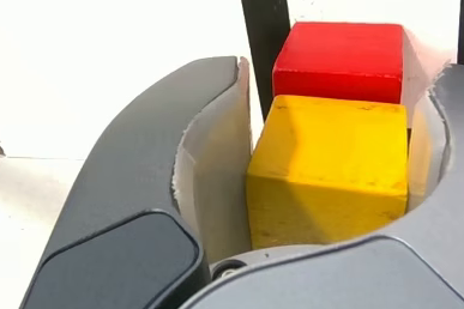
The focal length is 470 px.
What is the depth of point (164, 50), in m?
0.205
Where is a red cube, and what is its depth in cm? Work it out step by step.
Position in the image: (341, 61)
Edges: (277, 58), (402, 64)
Apparent size = √((402 − 277)² + (64 − 58)²) = 125 px
Real size ≈ 3.9 cm
Depth = focal length × real size / apparent size = 470 × 3.9 / 125 = 14.7 cm
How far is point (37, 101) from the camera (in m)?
0.242
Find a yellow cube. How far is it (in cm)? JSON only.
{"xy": [329, 168], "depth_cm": 11.5}
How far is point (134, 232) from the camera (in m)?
0.072
